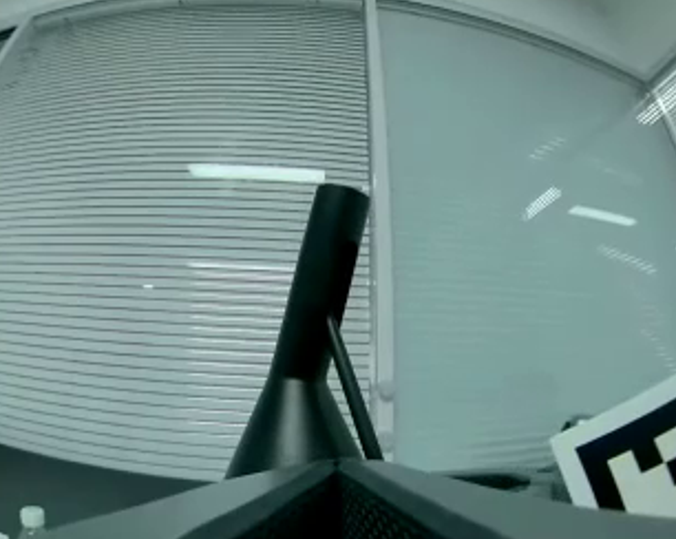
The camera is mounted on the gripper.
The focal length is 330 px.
### Estimate depth: point column 593, row 191.
[a] 0.837 m
[b] 1.582 m
a

### Point column 80, row 330 or point column 74, row 91, farther from camera?
[a] point column 74, row 91
[b] point column 80, row 330
a

### From where this photo was taken, how far away is point column 358, row 62?
[a] 1.759 m
[b] 0.871 m
b

### Camera-to-point column 597, row 372 range?
[a] 0.679 m
[b] 1.432 m
[c] 0.322 m
a

